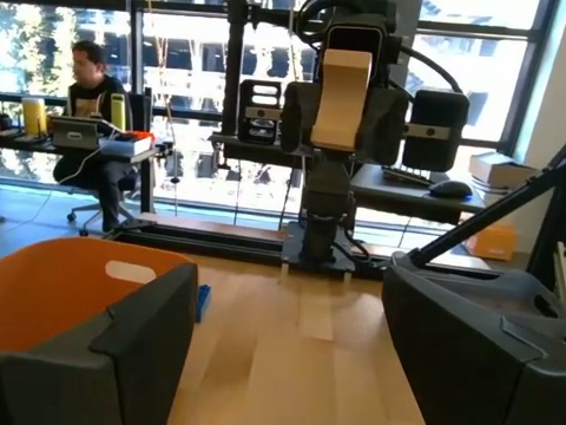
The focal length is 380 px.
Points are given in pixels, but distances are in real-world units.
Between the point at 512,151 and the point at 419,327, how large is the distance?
3471 mm

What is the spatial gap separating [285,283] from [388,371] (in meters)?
0.21

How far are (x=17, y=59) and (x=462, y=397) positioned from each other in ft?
13.18

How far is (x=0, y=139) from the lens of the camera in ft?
5.86

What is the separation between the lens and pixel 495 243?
9.536ft

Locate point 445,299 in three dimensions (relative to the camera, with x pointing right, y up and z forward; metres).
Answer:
(0.034, -0.019, 0.084)

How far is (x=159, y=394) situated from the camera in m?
0.08

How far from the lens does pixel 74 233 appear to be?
8.433ft

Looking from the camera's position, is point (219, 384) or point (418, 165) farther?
point (219, 384)

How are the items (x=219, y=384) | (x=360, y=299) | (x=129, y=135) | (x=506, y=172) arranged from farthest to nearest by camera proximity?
(x=506, y=172) > (x=129, y=135) > (x=360, y=299) > (x=219, y=384)

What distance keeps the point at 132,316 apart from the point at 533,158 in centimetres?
328.7

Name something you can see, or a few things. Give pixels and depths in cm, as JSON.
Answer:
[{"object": "tan block", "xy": [347, 96], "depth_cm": 29.1}]

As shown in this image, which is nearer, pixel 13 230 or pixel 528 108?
pixel 13 230

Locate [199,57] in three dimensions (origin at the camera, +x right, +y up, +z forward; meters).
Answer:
(-0.684, 1.269, 3.081)

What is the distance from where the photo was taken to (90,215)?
9.424 ft

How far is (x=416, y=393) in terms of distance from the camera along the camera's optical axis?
8.9 cm

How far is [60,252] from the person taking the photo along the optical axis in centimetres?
38.9

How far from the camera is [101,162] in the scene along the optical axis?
6.316ft
